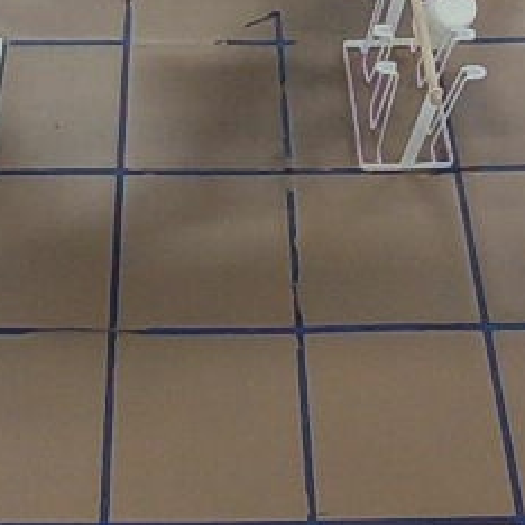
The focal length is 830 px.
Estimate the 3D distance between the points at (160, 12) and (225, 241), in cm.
42.7
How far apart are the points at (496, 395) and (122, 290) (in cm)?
48.7
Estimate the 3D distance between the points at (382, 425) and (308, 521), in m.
0.147
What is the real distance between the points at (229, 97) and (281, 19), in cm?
17.6
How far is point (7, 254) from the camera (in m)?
1.119
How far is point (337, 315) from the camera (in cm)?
106.6
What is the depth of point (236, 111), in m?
1.228
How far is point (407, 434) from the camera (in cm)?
99.4
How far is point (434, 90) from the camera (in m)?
1.027
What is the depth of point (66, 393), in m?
1.020
